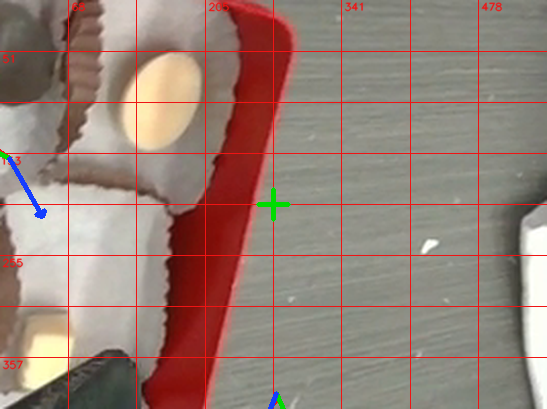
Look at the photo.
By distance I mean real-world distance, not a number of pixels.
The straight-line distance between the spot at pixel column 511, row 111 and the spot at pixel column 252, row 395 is 0.198m.
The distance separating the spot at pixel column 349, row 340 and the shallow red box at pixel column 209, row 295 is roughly 0.126m.
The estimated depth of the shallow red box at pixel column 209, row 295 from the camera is 0.344m.
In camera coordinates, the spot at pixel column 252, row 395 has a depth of 0.428m.
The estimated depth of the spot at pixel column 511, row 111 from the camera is 0.459m.
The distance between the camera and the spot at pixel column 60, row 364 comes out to 0.342m.
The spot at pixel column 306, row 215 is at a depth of 0.414m.
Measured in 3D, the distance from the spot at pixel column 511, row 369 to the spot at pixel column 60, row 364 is 0.287m.
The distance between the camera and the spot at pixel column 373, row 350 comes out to 0.458m.
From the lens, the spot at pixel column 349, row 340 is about 0.447m away.
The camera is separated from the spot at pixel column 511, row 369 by 0.518m.
